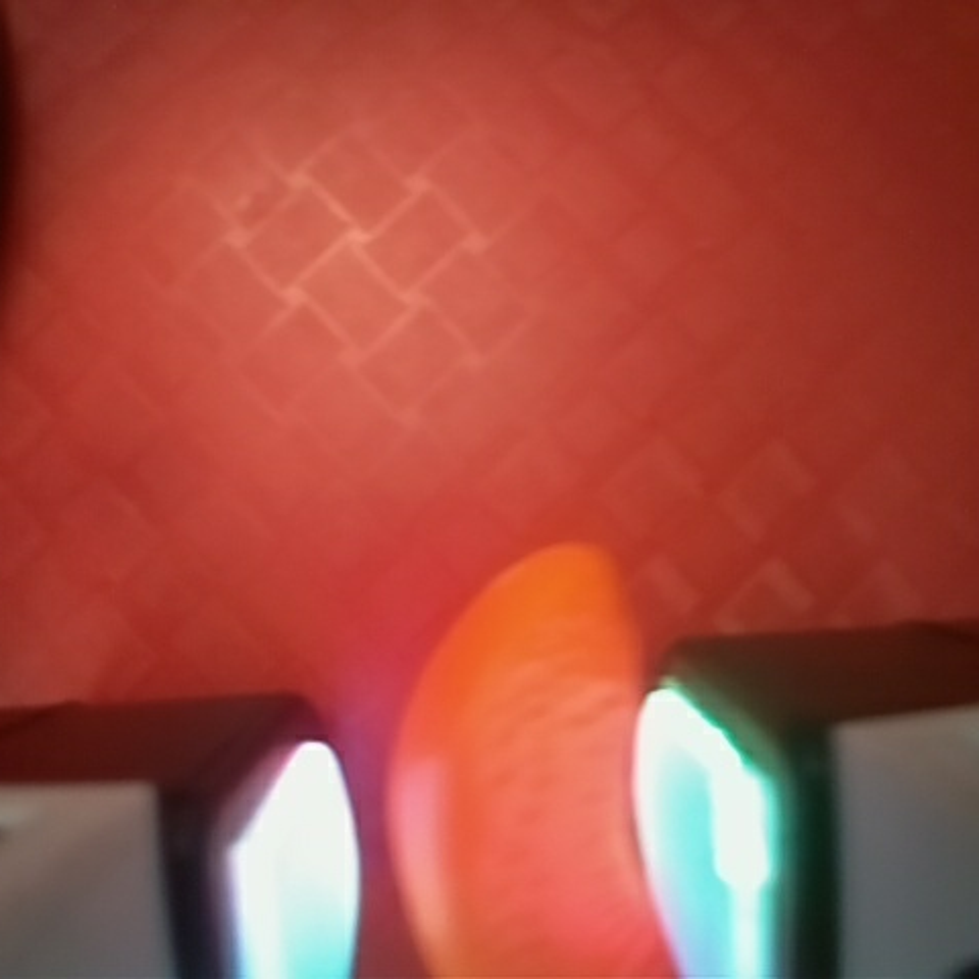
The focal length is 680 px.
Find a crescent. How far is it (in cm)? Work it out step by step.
Location: (521, 788)
Opposite edges: (387, 779), (633, 757)
Span in pixels = sqrt((633 - 387)**2 + (779 - 757)**2) = 247 px
Real span ~ 2.3 cm
Depth = focal length * real span / span in pixels = 680 * 2.3 / 247 = 6.3 cm
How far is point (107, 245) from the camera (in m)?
0.063
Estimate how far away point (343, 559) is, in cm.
6.3
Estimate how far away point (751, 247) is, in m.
0.067
